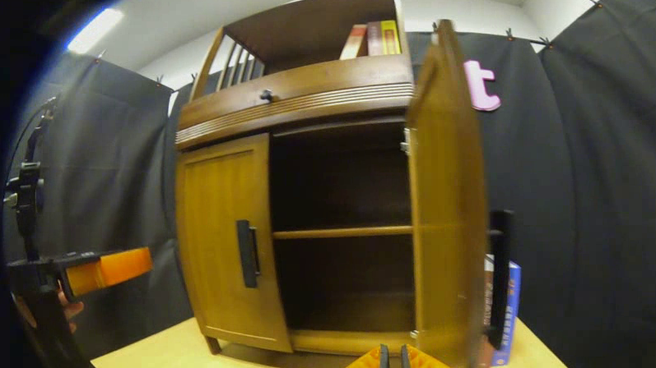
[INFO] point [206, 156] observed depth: 58.6 centimetres
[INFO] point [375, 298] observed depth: 76.4 centimetres
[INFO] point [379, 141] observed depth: 65.4 centimetres
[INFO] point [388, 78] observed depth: 47.9 centimetres
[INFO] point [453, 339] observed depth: 16.2 centimetres
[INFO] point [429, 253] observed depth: 30.8 centimetres
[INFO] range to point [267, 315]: 50.2 centimetres
